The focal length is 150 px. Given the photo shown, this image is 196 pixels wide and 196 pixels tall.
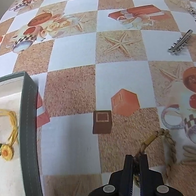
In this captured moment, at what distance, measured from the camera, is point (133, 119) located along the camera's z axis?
15.5 centimetres

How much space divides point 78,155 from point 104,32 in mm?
174

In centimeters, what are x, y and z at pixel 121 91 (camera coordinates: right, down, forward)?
(2.6, -0.8, 17.1)

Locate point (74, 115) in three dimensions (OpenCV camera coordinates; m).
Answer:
(-0.026, 0.018, 0.167)

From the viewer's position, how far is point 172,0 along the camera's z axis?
0.819 feet

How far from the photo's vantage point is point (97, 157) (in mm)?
145

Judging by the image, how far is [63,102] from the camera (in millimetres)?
175

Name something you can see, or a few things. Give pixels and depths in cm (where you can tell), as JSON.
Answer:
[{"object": "grey-rimmed tray", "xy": [29, 124], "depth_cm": 15.4}, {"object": "silver toothed clip", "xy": [181, 41], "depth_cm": 18.8}, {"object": "tan braided rope bracelet", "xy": [172, 147]}, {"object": "yellow hair tie", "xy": [4, 133]}]

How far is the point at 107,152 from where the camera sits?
0.145m

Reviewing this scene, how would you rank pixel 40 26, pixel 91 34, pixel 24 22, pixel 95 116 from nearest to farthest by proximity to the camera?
pixel 95 116 < pixel 91 34 < pixel 40 26 < pixel 24 22

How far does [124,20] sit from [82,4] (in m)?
0.103

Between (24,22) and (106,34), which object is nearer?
(106,34)

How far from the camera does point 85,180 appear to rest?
0.137m

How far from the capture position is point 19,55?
0.224 meters

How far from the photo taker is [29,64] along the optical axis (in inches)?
8.29

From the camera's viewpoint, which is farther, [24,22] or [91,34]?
[24,22]

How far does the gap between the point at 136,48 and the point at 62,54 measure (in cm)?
10.3
